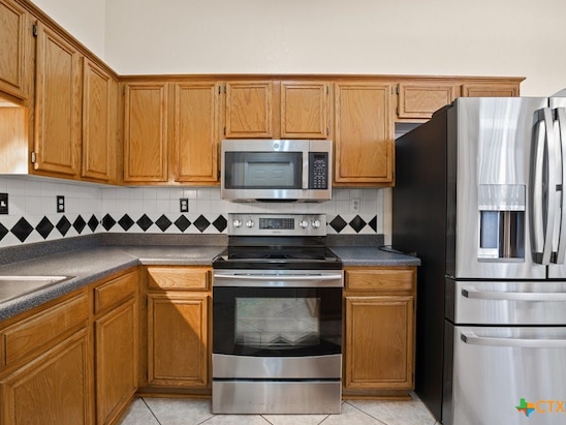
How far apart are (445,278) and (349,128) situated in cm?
120

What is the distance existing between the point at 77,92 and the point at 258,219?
1.43 metres

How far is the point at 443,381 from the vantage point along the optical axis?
1.82 metres

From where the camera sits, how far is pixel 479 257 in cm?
171

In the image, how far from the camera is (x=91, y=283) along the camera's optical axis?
1534 mm

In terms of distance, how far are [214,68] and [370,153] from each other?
4.66 feet

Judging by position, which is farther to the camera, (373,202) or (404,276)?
(373,202)

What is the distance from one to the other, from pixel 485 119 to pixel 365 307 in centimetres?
126

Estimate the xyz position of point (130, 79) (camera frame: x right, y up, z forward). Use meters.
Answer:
(-1.12, 0.98, 2.35)

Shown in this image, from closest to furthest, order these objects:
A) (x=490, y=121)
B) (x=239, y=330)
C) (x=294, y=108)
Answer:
(x=490, y=121), (x=239, y=330), (x=294, y=108)

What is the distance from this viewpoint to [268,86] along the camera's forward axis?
7.68 feet

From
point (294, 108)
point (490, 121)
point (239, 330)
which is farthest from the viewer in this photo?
point (294, 108)

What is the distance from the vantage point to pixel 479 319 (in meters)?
1.72

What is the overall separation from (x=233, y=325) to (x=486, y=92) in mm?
2404

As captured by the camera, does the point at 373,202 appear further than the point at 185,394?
Yes

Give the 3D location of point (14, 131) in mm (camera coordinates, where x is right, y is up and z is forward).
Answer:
(-1276, 383, 1521)

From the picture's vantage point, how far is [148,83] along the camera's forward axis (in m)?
2.35

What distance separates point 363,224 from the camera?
268cm

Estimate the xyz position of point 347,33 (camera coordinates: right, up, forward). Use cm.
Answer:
(52, 145, 262)

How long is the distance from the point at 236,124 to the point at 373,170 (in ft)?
3.47

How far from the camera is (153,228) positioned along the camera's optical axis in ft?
8.71

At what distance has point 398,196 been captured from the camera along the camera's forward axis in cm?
251
